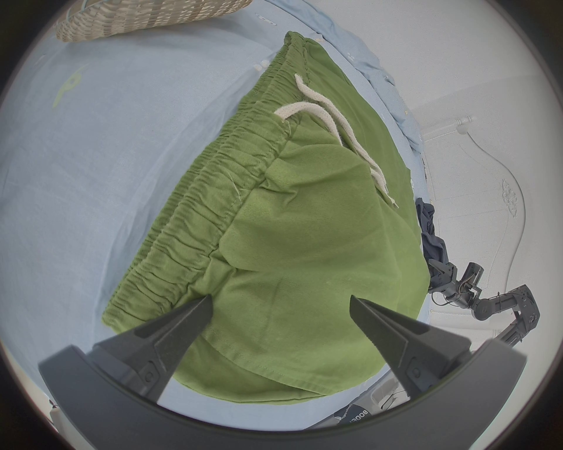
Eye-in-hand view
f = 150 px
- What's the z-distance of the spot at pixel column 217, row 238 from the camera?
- approx. 7.8 centimeters
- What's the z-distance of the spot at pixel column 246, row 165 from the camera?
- approx. 8.1 centimeters
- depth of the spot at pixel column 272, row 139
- approx. 8.4 centimeters
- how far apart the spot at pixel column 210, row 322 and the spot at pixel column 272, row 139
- approx. 11.8 centimeters
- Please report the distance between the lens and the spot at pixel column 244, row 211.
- approx. 7.9 centimeters
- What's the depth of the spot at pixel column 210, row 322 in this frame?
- approx. 7.9 centimeters
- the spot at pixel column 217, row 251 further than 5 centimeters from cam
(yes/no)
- yes
